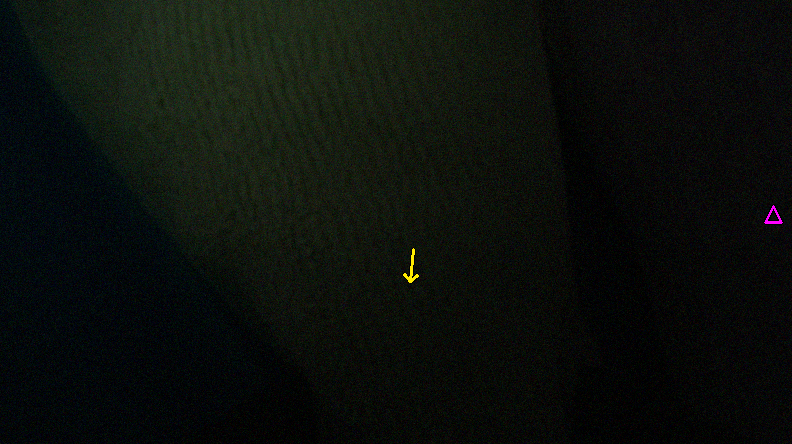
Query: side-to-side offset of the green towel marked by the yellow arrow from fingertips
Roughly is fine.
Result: left 1 centimetre
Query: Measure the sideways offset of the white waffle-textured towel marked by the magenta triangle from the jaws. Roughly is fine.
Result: right 5 centimetres
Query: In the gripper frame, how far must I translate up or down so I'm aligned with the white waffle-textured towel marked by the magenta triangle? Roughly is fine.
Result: up 4 centimetres
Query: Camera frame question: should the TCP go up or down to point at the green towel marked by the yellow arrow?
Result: up
